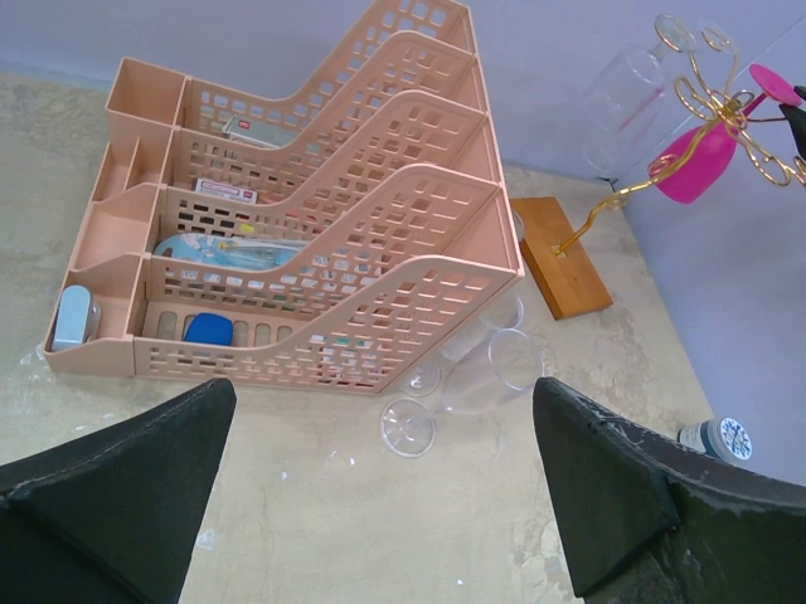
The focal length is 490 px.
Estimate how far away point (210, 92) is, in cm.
56.2
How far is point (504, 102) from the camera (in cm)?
77.7
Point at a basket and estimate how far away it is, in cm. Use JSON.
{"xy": [401, 217], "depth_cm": 41.0}
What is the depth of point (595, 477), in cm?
10.0
